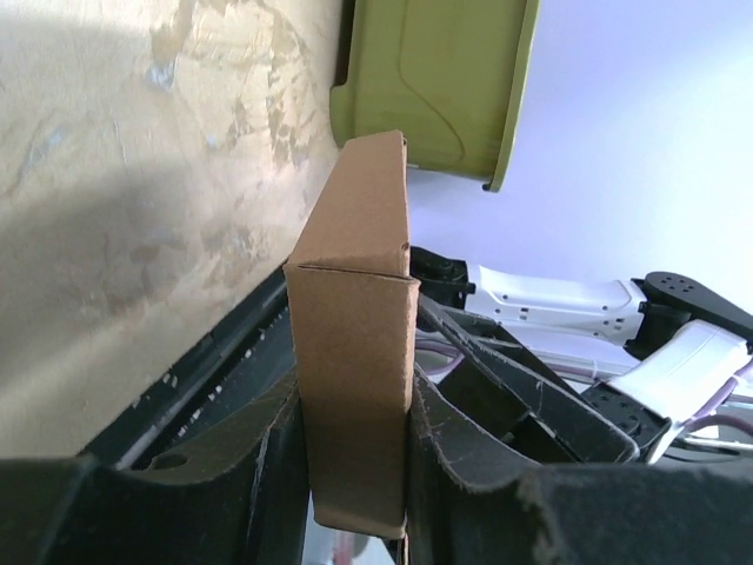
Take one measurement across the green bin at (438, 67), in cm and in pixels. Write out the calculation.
Physical size: about 15.5 cm
Opposite edges: (347, 66), (521, 96)
Size in pixels = sqrt((521 - 347)^2 + (96 - 66)^2) = 177 px
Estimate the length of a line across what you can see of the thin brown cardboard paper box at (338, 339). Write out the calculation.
Physical size: about 2.7 cm
Opposite edges: (294, 344), (415, 332)
Size in pixels = sqrt((415 - 294)^2 + (344 - 332)^2) = 122 px
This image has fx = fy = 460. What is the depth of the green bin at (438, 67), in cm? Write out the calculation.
Distance = focal length * physical size / size in pixels = 460 * 15.5 / 177 = 40.3 cm
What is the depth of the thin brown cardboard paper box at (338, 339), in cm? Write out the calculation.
Distance = focal length * physical size / size in pixels = 460 * 2.7 / 122 = 10.2 cm
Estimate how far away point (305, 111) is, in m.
0.367
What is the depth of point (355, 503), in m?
0.118
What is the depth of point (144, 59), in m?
0.185
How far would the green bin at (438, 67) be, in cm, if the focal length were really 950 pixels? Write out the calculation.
Distance = focal length * physical size / size in pixels = 950 * 15.5 / 177 = 83.2 cm
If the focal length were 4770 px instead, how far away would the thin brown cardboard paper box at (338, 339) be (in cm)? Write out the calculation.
Distance = focal length * physical size / size in pixels = 4770 * 2.7 / 122 = 105.6 cm
